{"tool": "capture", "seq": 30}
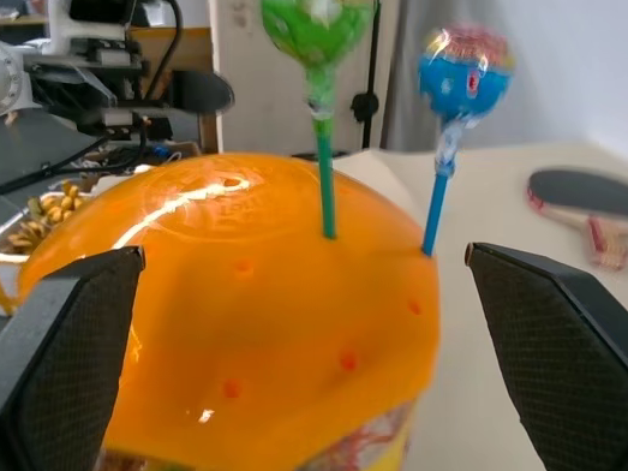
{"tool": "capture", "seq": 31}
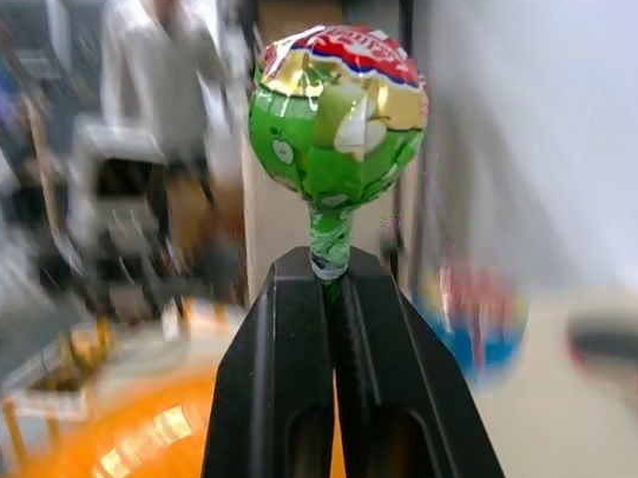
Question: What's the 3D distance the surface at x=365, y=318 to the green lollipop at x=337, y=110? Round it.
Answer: around 3 cm

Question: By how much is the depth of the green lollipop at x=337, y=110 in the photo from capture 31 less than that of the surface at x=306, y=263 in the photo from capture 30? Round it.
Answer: 6 cm

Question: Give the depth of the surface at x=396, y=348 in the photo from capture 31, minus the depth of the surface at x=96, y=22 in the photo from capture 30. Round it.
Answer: -22 cm

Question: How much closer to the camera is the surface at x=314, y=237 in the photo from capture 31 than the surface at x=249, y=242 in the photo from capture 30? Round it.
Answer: 5 cm

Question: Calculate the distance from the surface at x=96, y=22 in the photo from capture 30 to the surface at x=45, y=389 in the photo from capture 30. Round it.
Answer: around 30 cm

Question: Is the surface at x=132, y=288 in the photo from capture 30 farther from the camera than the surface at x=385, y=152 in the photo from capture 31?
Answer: yes

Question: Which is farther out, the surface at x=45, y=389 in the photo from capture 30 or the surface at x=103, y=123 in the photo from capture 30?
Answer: the surface at x=103, y=123 in the photo from capture 30

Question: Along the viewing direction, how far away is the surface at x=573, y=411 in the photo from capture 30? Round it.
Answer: around 7 cm

